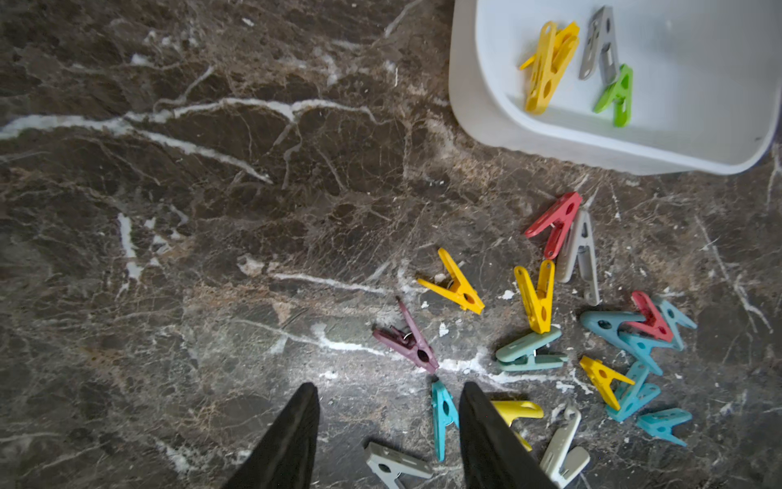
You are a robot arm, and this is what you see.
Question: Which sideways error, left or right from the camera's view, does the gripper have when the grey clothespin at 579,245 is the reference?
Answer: left

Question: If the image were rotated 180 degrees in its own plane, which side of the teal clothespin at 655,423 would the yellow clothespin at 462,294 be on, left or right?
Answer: right

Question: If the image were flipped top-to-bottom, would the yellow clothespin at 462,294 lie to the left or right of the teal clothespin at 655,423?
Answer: left

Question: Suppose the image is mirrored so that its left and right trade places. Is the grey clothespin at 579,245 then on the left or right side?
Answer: left

